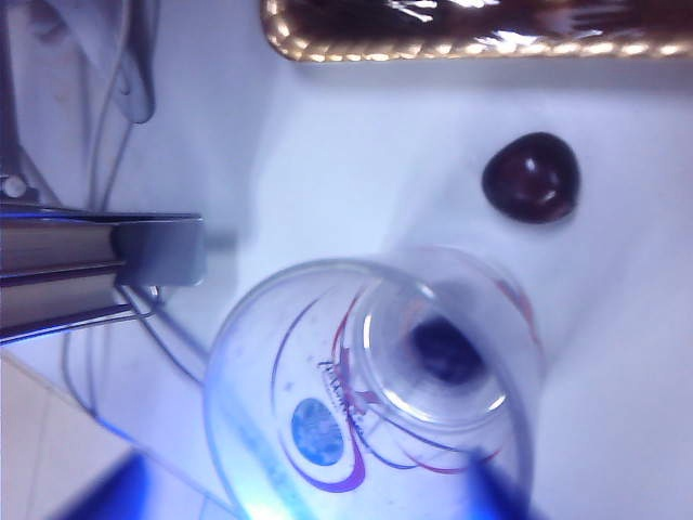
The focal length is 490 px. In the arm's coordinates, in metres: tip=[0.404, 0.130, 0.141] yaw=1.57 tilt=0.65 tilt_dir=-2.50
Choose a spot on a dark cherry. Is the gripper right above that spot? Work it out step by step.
Dark cherry: at (446, 351)
Where the gripper would land: (442, 347)
Offset right in the picture ≈ 0.001 m
Offset up in the picture ≈ -0.001 m
Picture right, in the arm's axes = (cos(yaw), sin(yaw)) = (cos(1.57), sin(1.57)) = (0.001, 1.000)
Picture up, in the arm's axes = (-sin(yaw), cos(yaw)) = (-1.000, 0.001)
Move = offset right × picture right + offset up × picture up = 0.001 × (0.001, 1.000) + (-0.001) × (-1.000, 0.001) = (0.001, 0.001) m
New position = tip + move = (0.404, 0.130) + (0.001, 0.001) = (0.405, 0.131) m
Length of the move = √(0.001² + 0.001²) = 0.001 m
Lined up (within 0.02 m)? 0.001 < 0.02, so yes
